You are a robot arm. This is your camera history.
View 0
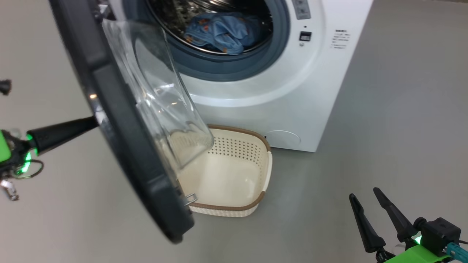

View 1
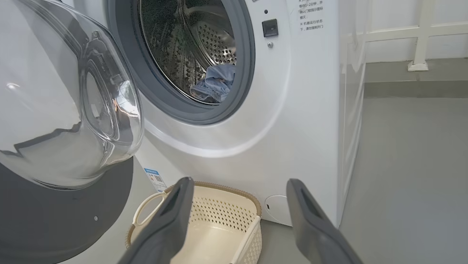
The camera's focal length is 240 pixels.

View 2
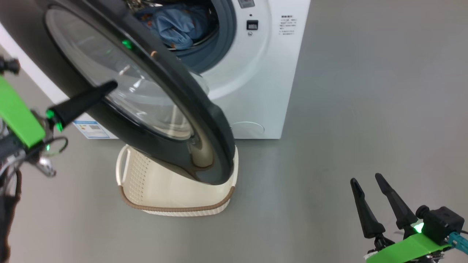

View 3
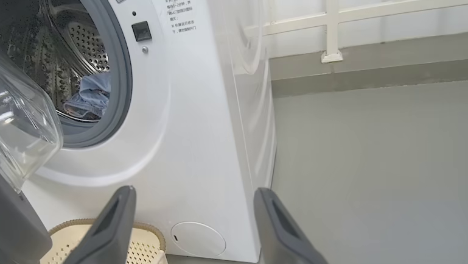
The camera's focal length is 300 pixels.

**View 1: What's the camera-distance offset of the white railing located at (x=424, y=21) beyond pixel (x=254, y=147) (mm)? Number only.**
425

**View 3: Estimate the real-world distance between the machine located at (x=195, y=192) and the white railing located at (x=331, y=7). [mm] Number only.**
894

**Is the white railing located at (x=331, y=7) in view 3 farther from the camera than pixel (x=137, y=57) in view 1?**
Yes

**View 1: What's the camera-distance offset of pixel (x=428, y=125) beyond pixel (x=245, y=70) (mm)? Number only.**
377

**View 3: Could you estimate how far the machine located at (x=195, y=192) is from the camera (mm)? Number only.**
479

